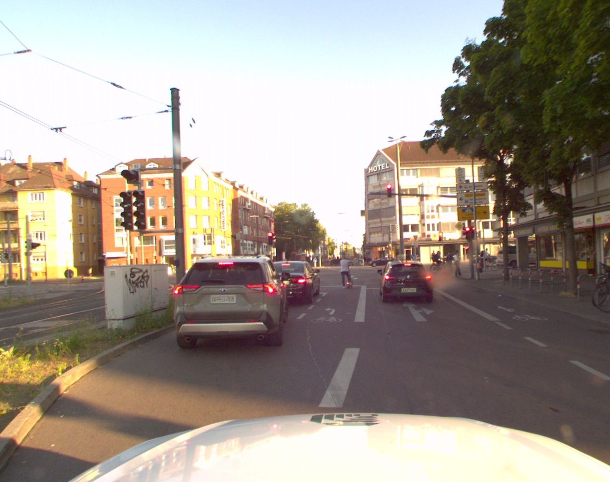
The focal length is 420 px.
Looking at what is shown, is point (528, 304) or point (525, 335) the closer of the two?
point (525, 335)

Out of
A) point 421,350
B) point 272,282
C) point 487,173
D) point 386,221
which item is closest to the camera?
point 421,350

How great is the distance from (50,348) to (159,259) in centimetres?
6659

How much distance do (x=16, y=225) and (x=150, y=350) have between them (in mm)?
78358

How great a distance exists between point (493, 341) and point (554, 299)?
692cm

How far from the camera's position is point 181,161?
12.4m

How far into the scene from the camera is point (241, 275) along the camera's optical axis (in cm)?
824

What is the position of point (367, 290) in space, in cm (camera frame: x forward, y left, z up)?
(1906, -299, -230)

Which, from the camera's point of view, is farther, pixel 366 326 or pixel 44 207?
pixel 44 207

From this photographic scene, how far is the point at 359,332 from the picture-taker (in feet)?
28.3

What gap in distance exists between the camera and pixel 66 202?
75682mm

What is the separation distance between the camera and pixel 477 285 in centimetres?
1948

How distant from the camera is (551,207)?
14.1 metres

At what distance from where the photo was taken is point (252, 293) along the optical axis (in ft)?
22.6

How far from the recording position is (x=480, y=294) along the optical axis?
626 inches

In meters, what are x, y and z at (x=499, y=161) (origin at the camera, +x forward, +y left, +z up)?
(20.96, -10.21, 4.08)

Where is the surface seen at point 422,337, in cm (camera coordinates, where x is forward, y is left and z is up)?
(792, -235, -187)

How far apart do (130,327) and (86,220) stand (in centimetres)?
8003

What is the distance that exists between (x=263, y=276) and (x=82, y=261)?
81595 mm

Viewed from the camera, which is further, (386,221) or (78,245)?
(78,245)

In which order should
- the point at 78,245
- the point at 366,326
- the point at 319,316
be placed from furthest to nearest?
the point at 78,245
the point at 319,316
the point at 366,326

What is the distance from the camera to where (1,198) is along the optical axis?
75493 millimetres

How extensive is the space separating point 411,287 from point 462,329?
4.83 meters
